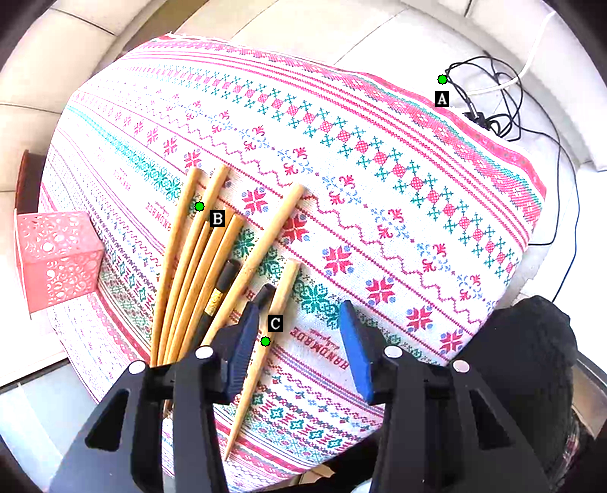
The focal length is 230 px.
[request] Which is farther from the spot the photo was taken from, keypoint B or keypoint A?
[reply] keypoint A
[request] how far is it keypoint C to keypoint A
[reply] 51.1 cm
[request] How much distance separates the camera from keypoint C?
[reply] 13.3 cm
